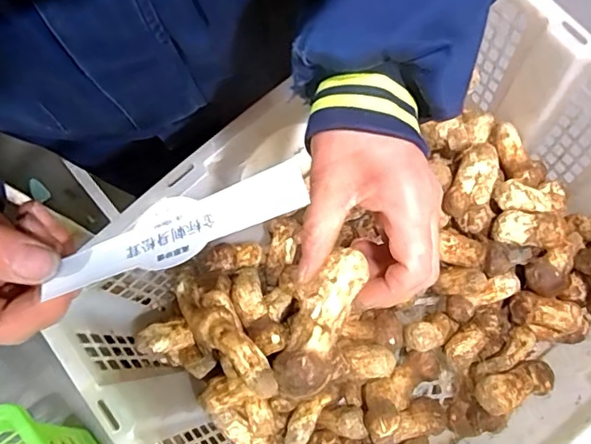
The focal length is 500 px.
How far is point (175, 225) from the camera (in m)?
0.214
